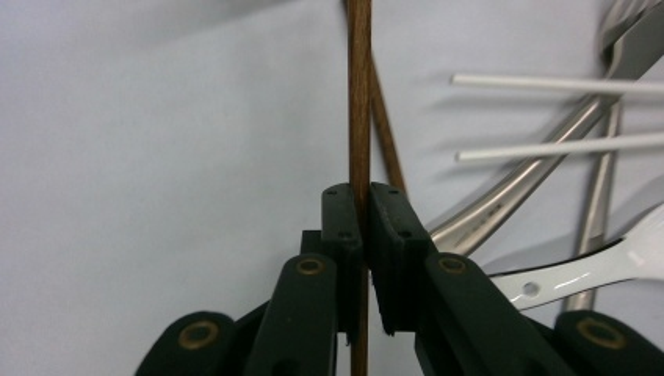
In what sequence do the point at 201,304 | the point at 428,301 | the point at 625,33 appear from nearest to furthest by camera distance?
the point at 428,301, the point at 201,304, the point at 625,33

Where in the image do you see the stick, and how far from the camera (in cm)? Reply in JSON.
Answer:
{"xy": [359, 101], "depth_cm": 8.7}

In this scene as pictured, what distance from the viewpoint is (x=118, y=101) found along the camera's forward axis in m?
0.141

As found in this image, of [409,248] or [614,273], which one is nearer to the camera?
[409,248]

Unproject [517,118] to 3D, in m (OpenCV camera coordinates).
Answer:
(0.089, -0.033, 0.161)

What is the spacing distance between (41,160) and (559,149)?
8.77 inches

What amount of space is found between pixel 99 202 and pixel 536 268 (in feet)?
0.606

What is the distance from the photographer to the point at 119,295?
0.440 ft

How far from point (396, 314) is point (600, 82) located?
161 millimetres

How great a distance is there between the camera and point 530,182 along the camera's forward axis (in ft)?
0.513

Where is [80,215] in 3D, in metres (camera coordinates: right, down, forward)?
(-0.101, 0.011, 0.135)

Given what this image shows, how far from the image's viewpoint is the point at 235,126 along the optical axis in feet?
0.479

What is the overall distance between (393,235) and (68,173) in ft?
0.446

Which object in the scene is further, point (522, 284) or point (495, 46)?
point (495, 46)

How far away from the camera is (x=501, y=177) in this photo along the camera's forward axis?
0.157 m

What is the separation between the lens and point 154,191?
140 millimetres

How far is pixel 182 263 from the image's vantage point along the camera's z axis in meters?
0.138

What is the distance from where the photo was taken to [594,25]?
17.1 centimetres
